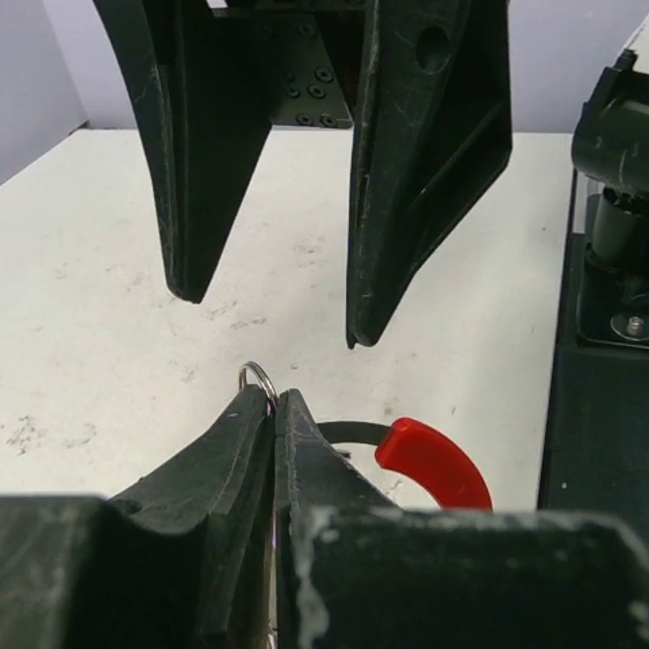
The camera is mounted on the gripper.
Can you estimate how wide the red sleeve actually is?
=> 17 mm
